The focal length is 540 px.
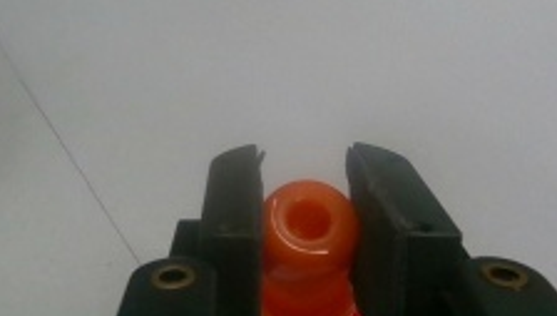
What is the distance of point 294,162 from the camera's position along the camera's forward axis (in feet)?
0.639

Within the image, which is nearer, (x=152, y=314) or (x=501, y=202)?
(x=152, y=314)

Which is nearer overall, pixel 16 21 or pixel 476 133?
pixel 476 133

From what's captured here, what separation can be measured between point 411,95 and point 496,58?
4.3cm

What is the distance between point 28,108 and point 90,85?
2.8cm

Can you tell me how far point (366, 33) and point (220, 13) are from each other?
0.237ft

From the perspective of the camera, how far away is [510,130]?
19.8 centimetres

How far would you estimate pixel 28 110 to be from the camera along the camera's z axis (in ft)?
0.741

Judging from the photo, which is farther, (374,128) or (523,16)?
(523,16)

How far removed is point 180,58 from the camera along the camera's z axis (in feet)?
0.796

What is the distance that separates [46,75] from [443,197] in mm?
179

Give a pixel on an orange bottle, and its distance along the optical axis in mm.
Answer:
[309, 262], 90 mm

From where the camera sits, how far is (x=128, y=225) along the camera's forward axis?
0.596 ft

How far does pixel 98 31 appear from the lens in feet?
0.859

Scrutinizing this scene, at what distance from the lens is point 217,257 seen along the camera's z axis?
0.074m

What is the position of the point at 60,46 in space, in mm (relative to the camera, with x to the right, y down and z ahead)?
(-105, -54, 256)

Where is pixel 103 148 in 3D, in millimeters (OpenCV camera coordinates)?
(-68, -4, 207)

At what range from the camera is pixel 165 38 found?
25.3 centimetres
